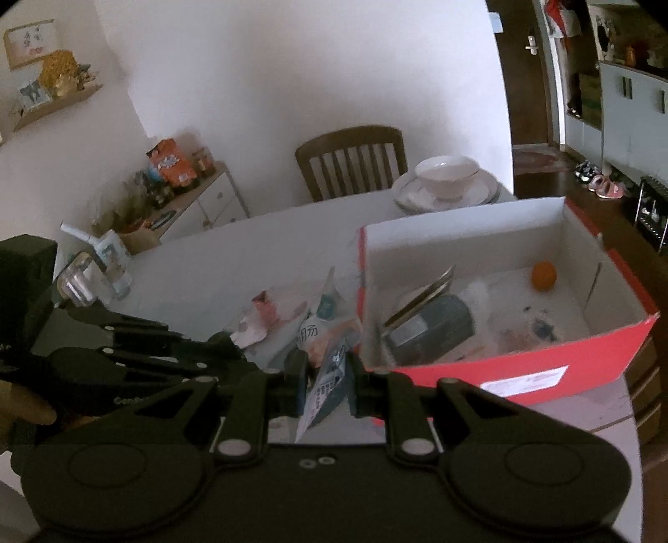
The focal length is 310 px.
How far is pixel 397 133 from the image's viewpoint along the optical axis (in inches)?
40.79

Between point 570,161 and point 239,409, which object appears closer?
point 239,409

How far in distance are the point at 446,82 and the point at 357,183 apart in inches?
23.08

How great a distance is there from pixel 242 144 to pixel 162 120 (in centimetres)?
44.7

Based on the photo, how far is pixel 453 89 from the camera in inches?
38.60

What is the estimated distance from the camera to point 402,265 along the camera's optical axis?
401 millimetres

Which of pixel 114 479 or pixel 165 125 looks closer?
pixel 114 479

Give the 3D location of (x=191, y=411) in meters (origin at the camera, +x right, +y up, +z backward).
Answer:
(-0.034, -0.032, -0.069)

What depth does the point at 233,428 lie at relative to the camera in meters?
0.06

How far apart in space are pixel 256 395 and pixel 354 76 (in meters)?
1.26

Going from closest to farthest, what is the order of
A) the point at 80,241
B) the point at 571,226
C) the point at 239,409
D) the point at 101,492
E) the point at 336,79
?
the point at 101,492 → the point at 239,409 → the point at 571,226 → the point at 80,241 → the point at 336,79

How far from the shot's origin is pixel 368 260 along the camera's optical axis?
37.0 cm

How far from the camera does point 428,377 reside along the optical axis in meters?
0.21

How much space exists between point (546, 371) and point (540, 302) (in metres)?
0.17

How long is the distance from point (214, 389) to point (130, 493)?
0.05 meters

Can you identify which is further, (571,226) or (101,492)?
(571,226)

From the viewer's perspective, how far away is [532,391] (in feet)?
0.72

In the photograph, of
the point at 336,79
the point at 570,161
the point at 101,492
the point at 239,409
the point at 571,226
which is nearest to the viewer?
the point at 101,492

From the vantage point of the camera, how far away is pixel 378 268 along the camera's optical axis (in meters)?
0.41

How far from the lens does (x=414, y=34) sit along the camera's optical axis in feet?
2.81

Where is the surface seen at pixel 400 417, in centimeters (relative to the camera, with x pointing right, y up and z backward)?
(1.8, -3.2, -7.0)

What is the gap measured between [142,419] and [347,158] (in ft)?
4.28

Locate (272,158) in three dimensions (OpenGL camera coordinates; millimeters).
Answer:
(-245, 566, -1299)
